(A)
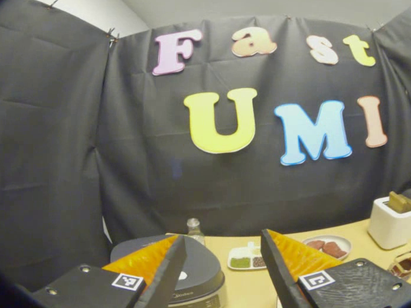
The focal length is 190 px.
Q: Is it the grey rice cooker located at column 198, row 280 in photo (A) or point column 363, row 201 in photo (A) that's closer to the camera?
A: Should be the grey rice cooker located at column 198, row 280 in photo (A).
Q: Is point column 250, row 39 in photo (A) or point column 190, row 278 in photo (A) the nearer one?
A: Point column 190, row 278 in photo (A) is closer.
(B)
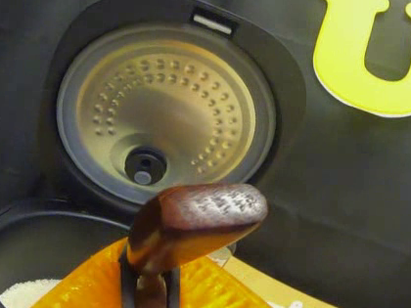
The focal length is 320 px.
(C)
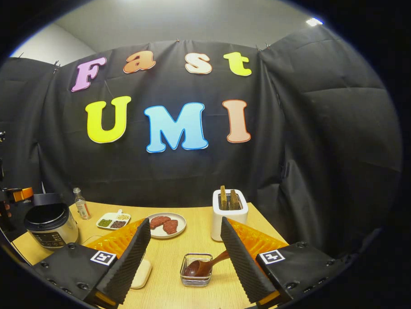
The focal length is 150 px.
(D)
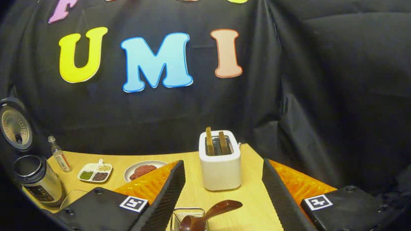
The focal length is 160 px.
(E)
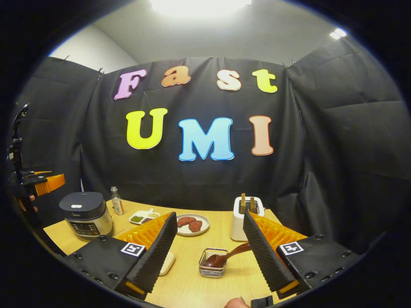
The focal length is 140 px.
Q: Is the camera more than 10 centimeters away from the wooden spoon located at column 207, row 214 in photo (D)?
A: yep
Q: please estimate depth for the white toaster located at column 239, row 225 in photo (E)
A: Around 44.3 centimeters.
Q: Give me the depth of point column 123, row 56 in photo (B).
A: About 22.6 centimeters from the camera.
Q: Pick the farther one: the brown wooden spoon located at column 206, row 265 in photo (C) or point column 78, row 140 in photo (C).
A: Farther: point column 78, row 140 in photo (C)
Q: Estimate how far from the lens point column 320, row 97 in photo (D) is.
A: It's 64.3 centimeters away.
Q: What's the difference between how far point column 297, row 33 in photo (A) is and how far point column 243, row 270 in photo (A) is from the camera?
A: Point column 297, row 33 in photo (A) is 26.5 centimeters farther back.
